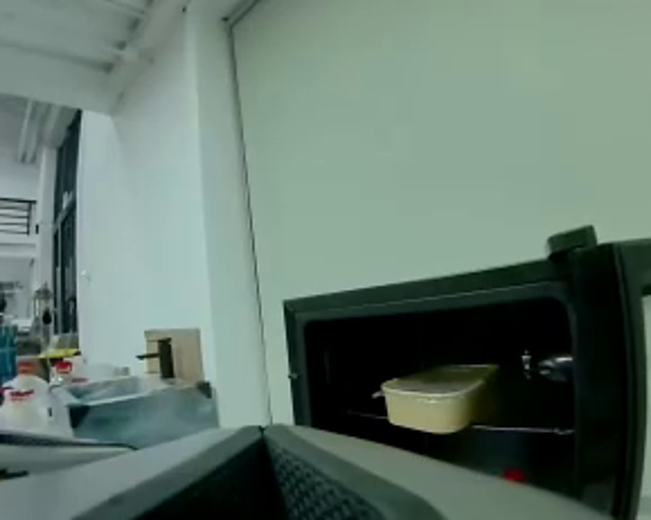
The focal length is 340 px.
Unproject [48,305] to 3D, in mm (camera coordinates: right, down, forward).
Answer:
(-4308, 720, 4216)

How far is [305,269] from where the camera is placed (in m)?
1.22

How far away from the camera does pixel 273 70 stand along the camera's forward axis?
1352 millimetres

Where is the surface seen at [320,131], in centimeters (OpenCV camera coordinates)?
(-0.7, -46.0, 118.6)

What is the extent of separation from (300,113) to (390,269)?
69.4 centimetres

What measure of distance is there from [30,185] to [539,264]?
25.655ft

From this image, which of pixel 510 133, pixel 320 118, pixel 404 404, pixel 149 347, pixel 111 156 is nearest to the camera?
pixel 404 404

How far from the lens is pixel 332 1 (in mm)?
1152

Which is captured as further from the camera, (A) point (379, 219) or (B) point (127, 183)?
(B) point (127, 183)

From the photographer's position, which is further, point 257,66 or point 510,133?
point 257,66

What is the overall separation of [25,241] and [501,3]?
7.54m

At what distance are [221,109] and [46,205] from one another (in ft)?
18.30

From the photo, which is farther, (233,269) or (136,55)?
(136,55)

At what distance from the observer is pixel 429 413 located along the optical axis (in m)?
0.37

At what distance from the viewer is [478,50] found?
32.92 inches

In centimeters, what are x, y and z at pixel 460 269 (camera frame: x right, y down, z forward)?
(35.3, 2.3, 88.5)

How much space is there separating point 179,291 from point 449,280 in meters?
1.29

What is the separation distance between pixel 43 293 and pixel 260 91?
17.286ft

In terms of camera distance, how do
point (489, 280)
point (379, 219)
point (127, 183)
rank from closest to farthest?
point (489, 280) → point (379, 219) → point (127, 183)

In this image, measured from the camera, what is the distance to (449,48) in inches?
34.92

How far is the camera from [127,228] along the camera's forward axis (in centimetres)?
181.9

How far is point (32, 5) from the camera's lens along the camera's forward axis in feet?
4.18

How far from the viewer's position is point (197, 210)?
130.8cm
